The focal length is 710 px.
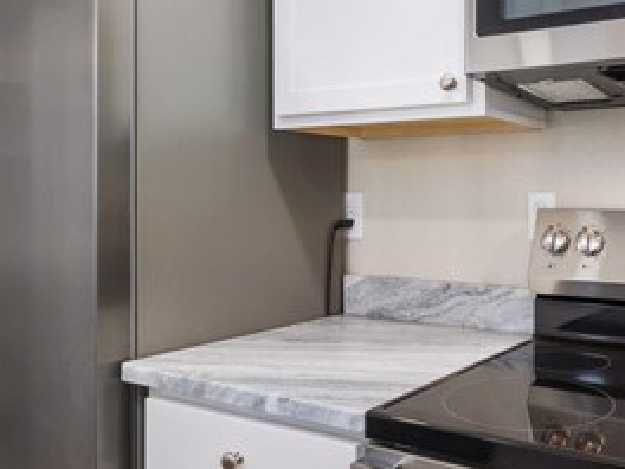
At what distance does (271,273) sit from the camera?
180 centimetres

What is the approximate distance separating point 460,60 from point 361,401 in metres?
0.68

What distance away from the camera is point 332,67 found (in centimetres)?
159

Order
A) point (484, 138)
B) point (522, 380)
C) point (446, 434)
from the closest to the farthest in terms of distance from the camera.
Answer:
point (446, 434), point (522, 380), point (484, 138)

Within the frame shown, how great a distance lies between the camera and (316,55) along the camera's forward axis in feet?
5.31

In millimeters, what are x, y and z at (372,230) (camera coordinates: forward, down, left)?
(1956, -9, -174)

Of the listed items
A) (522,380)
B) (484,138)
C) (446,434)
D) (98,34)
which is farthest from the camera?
(484,138)

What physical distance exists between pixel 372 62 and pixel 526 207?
0.49 m

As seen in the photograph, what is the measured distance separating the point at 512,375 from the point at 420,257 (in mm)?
645

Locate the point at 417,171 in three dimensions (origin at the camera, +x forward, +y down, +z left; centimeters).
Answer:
(186, -16, -28)

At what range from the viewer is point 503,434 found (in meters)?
0.91

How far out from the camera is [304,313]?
6.23 feet

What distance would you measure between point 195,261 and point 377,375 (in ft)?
1.74

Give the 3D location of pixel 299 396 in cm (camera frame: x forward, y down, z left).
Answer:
(118, 26, 1)

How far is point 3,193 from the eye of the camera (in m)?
1.67

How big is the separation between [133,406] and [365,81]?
80 centimetres

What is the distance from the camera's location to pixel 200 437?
134 centimetres

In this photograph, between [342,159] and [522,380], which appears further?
[342,159]

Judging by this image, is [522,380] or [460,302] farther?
[460,302]

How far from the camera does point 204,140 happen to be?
5.41ft

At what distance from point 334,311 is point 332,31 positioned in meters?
0.77

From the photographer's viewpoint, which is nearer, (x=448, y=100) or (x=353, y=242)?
(x=448, y=100)

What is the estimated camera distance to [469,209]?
175 cm
